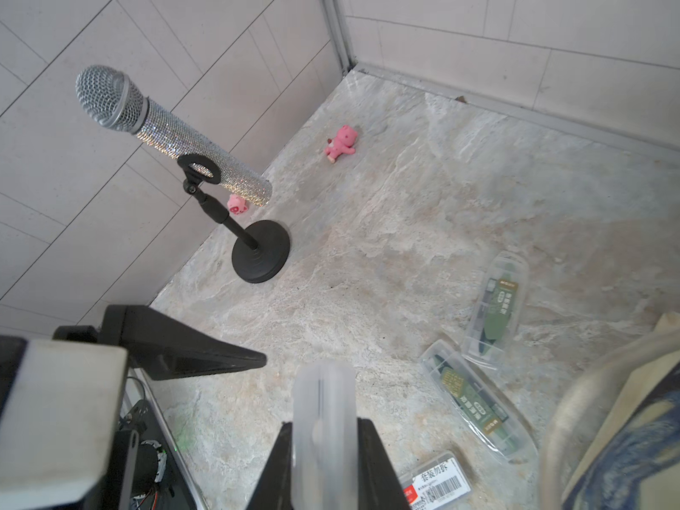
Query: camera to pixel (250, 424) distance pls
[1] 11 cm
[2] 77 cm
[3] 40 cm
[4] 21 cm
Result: [3] 40 cm
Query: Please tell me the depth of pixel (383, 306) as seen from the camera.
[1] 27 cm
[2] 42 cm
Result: [2] 42 cm
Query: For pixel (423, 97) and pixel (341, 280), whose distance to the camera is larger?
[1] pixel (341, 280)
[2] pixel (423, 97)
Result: [2] pixel (423, 97)
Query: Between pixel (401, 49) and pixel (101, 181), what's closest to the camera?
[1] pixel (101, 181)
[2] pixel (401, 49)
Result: [1] pixel (101, 181)
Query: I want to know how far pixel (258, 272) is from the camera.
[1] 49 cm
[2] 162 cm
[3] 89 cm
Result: [1] 49 cm
